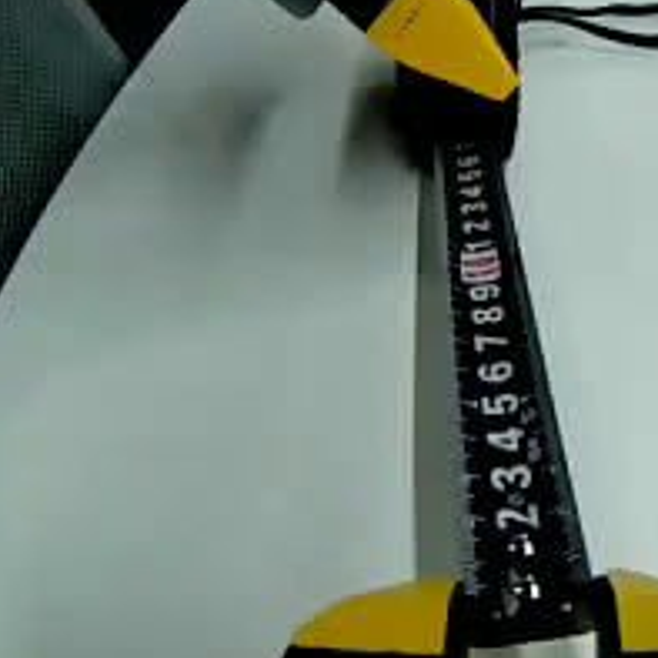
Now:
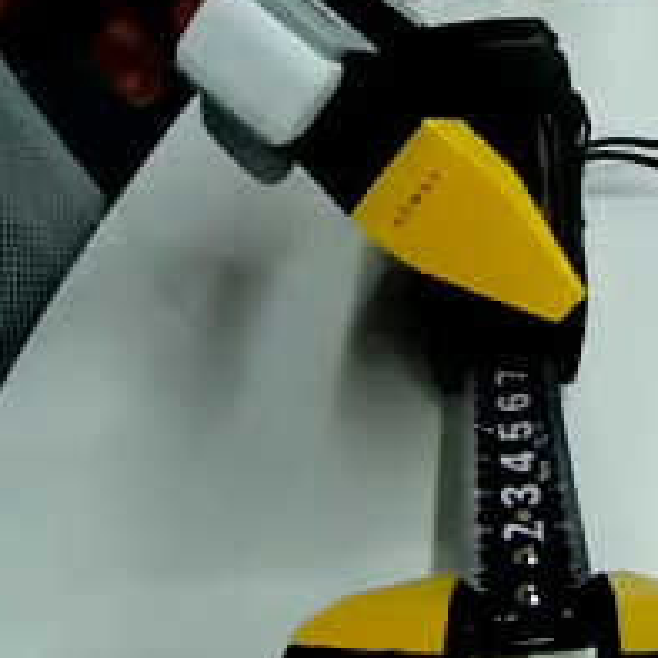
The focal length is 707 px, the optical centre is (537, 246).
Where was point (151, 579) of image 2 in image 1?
[190, 295]
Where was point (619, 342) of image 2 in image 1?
[543, 136]
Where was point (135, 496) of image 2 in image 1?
[175, 246]
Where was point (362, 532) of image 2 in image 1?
[352, 250]
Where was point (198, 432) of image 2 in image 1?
[225, 202]
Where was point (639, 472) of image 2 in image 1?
[554, 212]
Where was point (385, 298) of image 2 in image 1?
[367, 113]
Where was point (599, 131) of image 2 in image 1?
out of view
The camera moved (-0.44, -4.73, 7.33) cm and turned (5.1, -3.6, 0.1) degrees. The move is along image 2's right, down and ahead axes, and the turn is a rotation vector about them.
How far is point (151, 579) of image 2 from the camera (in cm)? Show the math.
Same point in image 1: (190, 295)
Lens distortion: too large to triangulate
Estimated depth ≈ 14.3 cm
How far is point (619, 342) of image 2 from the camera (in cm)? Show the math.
Same point in image 1: (543, 136)
Lens distortion: small
Without the rotation = (543, 136) rotated by (-5.1, 3.6, -0.1) degrees = (587, 200)
Parallax in y = 200 - 342 = -142 px
Pixels from centre = 200 - 246 = -46 px
Depth = (focal length · move down - pixels from centre · move ahead) / parallax = (707 · (-4.73) - (-46) · 7.33) / (-142) = (-3344.11 - (-337.18)) / (-142) = -3006.93 / (-142) = 21.2 cm
